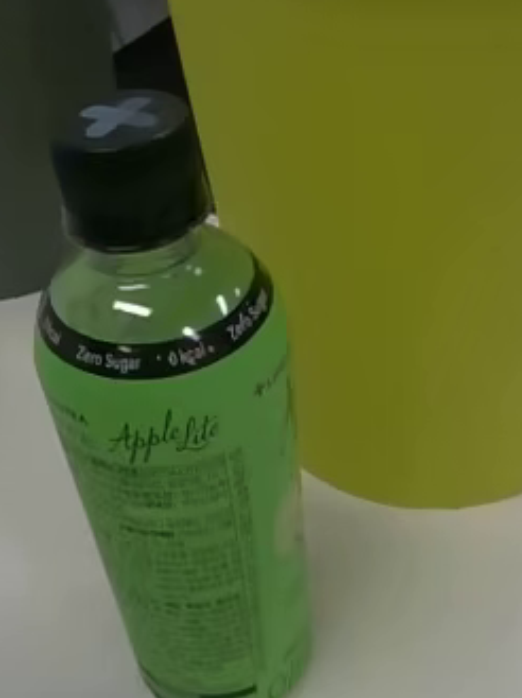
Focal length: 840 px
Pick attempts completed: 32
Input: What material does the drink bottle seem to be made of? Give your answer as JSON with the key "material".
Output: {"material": "clear plastic"}
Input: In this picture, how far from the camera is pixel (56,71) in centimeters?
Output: about 42.8 cm
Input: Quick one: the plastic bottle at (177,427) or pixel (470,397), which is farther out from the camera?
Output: pixel (470,397)
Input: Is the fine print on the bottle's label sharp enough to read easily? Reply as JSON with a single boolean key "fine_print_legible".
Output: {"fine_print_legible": false}
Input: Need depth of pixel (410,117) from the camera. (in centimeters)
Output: about 22.7 cm
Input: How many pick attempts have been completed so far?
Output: 32 pick attempts
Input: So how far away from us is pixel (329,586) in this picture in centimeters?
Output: about 32.0 cm
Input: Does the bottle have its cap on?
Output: Yes, it does.
